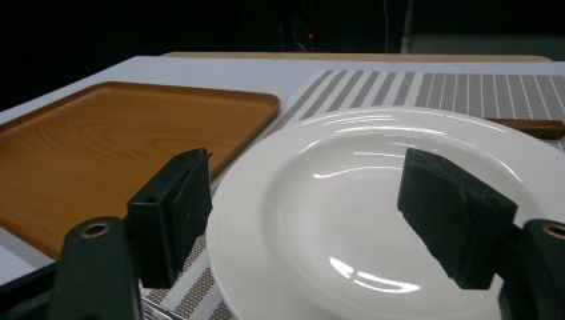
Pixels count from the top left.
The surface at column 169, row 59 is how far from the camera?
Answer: 630 millimetres
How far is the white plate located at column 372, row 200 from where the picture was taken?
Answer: 203 millimetres
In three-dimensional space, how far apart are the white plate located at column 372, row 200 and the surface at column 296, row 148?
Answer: 69 millimetres
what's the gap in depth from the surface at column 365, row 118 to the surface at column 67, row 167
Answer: 58 millimetres
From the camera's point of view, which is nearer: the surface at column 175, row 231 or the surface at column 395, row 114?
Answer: the surface at column 175, row 231
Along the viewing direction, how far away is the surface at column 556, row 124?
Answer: 240 millimetres
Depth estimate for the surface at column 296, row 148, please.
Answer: 228 millimetres
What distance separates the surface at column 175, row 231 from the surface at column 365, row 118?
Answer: 206 millimetres
